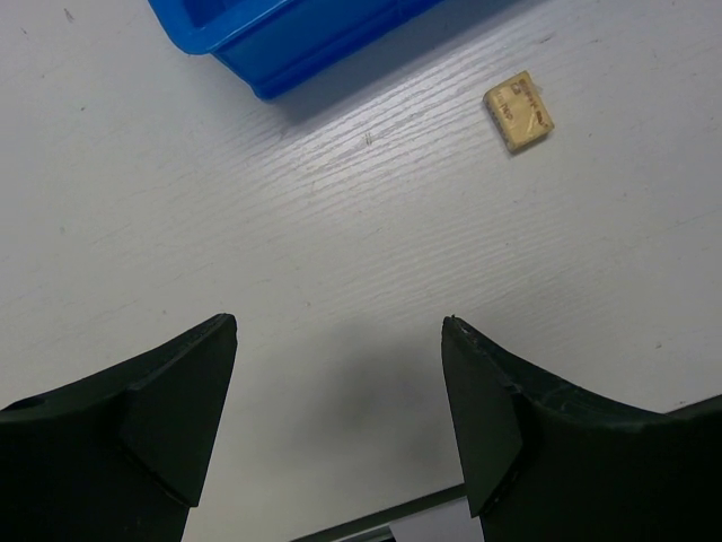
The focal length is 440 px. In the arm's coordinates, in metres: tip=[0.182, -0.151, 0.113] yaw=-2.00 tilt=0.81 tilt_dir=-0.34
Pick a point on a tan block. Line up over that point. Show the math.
Tan block: pixel (519, 111)
Where the gripper would land: (362, 290)
Error right in the picture ≈ 0.081 m
Error up in the picture ≈ 0.092 m
Picture right, in the arm's axes = (cos(yaw), sin(yaw)) = (cos(-2.00), sin(-2.00)) = (-0.416, -0.909)
Picture up, in the arm's axes = (-sin(yaw), cos(yaw)) = (0.909, -0.416)
Move = error right · picture right + error up · picture up = 0.081 · (-0.416, -0.909) + 0.092 · (0.909, -0.416) = (0.050, -0.112) m
Goal = tip + move = (0.182, -0.151) + (0.050, -0.112) = (0.232, -0.263) m
Length of the move = √(0.050² + (-0.112)²) = 0.123 m
Lined up before moving (within 0.02 m)? 0.123 ≥ 0.02, so no
